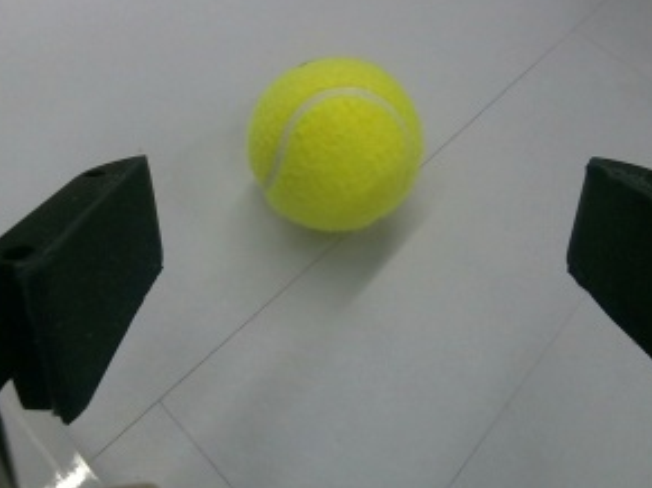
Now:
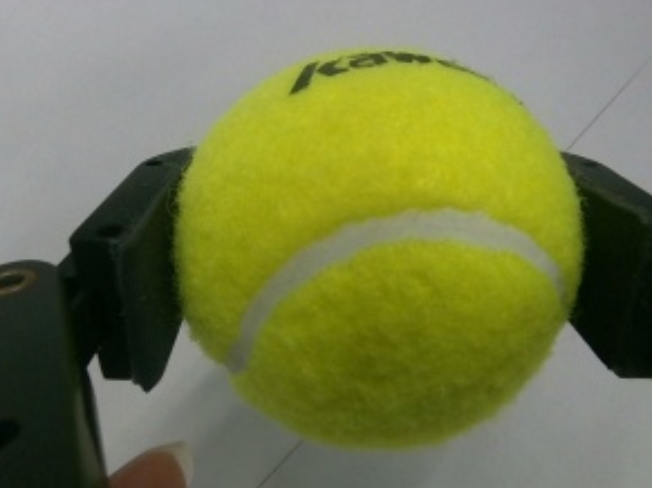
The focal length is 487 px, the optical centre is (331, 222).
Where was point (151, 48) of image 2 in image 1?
[196, 24]
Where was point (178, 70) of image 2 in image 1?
[215, 38]
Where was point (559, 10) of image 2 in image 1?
[492, 8]
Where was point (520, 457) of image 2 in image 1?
[466, 284]
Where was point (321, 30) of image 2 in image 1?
[318, 16]
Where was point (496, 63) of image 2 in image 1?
[446, 40]
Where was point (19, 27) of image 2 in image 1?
[102, 10]
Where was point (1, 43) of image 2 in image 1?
[89, 20]
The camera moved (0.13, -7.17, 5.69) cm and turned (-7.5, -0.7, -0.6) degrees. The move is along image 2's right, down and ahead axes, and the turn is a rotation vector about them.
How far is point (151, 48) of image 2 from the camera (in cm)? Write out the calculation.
Same point in image 1: (196, 24)
Lens distortion: small
Without the rotation = (196, 24) rotated by (7.5, 0.7, 0.6) degrees = (196, -56)
Disparity in y = -56 − 48 = -104 px
Pixels from centre = -56 − 222 = -278 px
Depth = (focal length × move down − pixels from centre × move ahead) / disparity = (487 × (-7.17) − (-278) × 5.69) / (-104) = (-3491.79 − (-1581.82)) / (-104) = -1909.97 / (-104) = 18.4 cm
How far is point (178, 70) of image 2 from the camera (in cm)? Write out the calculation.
Same point in image 1: (215, 38)
Lens distortion: small
Without the rotation = (215, 38) rotated by (7.5, 0.7, 0.6) degrees = (217, -40)
Disparity in y = -40 − 70 = -110 px
Pixels from centre = -40 − 222 = -262 px
Depth = (focal length × move down − pixels from centre × move ahead) / disparity = (487 × (-7.17) − (-262) × 5.69) / (-110) = (-3491.79 − (-1490.78)) / (-110) = -2001.01 / (-110) = 18.2 cm
